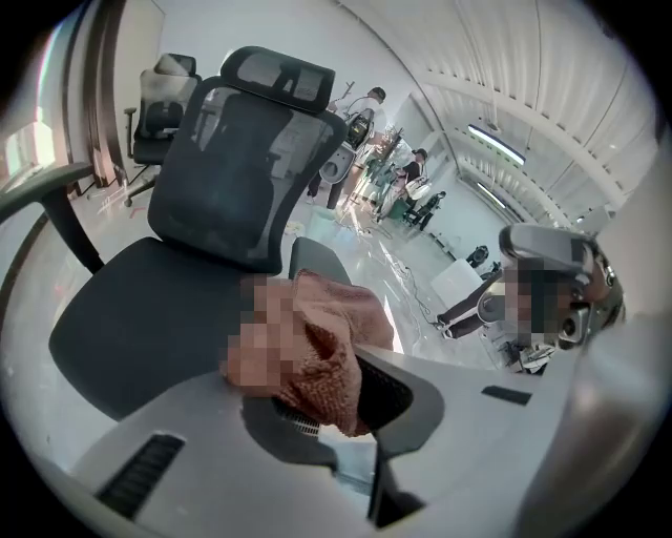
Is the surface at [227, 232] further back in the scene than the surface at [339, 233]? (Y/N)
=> N.
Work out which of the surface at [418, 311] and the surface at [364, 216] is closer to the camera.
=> The surface at [418, 311].
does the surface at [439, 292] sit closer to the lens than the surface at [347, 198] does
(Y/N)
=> Y.
